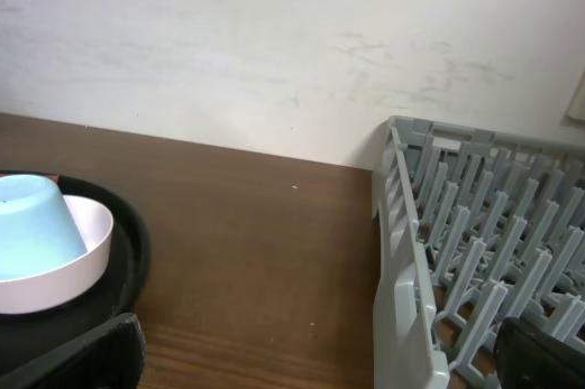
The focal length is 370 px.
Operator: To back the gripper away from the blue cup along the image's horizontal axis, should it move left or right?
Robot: Right
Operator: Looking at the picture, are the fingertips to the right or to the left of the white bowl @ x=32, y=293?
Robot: Right
